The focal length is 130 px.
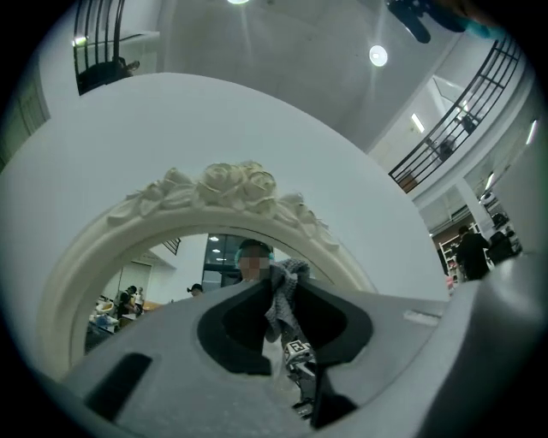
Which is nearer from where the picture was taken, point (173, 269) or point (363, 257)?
point (363, 257)

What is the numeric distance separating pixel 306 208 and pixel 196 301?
0.158 metres

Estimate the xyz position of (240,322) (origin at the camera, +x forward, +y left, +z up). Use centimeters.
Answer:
(6.7, 2.3, -6.6)

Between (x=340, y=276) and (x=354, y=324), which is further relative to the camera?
(x=340, y=276)

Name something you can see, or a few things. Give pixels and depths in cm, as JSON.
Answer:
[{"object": "grey checked cloth", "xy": [282, 301], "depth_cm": 9.6}]

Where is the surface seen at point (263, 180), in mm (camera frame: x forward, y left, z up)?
(162, 17, 48)

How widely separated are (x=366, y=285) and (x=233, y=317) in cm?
20.0

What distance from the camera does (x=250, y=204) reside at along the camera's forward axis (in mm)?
158

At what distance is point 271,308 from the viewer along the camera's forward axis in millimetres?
95

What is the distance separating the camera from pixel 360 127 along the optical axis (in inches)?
121.65

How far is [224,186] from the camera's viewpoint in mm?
147

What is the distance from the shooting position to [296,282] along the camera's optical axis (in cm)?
9.5

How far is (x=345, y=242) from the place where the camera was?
197 mm

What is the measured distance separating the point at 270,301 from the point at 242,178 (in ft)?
0.453

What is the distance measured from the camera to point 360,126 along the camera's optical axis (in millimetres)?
3070

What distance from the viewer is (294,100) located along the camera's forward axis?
2913 millimetres

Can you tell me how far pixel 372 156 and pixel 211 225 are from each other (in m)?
4.945

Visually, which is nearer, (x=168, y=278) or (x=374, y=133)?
(x=374, y=133)
